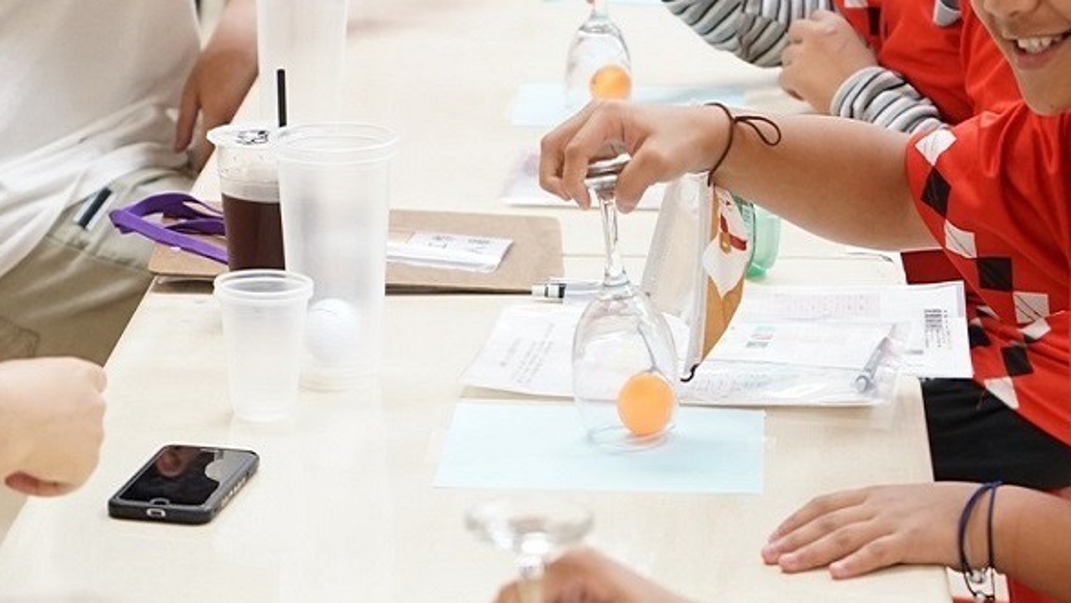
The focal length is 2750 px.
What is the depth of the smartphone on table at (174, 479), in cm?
190.1
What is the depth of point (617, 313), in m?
2.096
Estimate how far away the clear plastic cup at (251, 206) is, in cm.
227.0
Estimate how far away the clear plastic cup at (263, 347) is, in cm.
203.7
